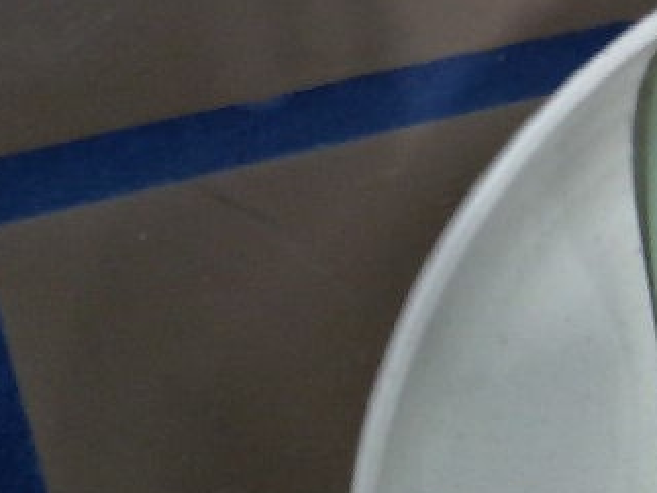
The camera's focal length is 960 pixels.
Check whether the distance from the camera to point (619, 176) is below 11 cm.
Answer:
No
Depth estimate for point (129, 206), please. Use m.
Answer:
Point (129, 206) sits about 0.158 m away.
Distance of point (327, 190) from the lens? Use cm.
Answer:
Approximately 17.0 cm.
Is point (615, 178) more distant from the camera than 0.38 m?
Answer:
No
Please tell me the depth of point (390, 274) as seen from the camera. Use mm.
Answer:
Somewhere near 177 mm.
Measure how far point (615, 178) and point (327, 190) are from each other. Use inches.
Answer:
It comes to 2.1 in.
